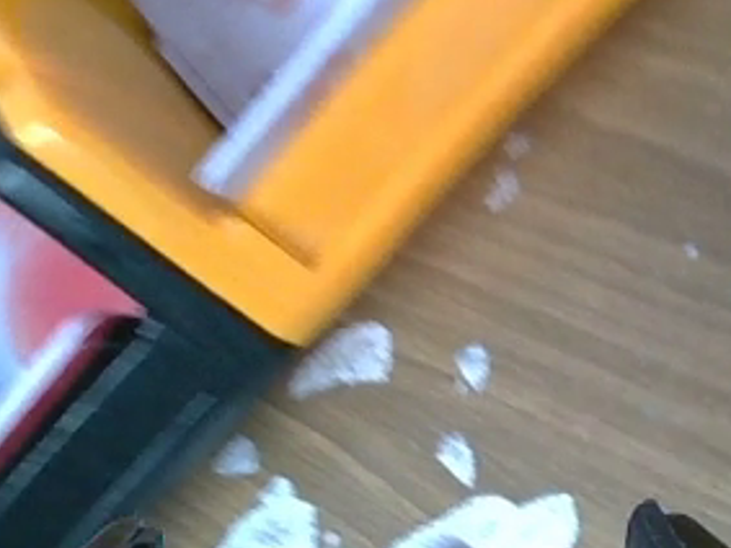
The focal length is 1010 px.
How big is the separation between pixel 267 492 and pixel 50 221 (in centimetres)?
8.3

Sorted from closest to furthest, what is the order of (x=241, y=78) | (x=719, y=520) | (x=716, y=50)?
1. (x=719, y=520)
2. (x=716, y=50)
3. (x=241, y=78)

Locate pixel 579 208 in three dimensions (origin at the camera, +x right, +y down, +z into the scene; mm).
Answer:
(45, -14, 209)

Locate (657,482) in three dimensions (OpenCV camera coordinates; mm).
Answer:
(54, 39, 188)

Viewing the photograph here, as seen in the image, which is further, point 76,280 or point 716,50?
point 76,280

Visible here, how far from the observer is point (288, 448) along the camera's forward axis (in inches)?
9.18

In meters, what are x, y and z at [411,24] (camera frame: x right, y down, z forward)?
(0.009, -0.046, 0.183)

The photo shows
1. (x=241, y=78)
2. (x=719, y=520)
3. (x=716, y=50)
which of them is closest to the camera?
(x=719, y=520)

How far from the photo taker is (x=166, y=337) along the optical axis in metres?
0.198

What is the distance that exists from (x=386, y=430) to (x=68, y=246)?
78mm

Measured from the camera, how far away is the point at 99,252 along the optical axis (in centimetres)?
18.8

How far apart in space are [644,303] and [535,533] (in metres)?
0.050

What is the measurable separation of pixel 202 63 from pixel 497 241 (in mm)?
93

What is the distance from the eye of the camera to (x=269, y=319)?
198mm

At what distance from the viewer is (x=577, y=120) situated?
0.214 m

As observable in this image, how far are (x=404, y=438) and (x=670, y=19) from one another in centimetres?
10.5

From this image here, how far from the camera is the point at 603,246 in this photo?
205 millimetres

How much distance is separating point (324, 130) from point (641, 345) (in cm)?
7.4

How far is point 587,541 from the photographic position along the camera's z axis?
193mm

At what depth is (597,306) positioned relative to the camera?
202 millimetres

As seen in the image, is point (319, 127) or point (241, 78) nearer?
point (319, 127)

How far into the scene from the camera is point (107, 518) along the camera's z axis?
0.704ft
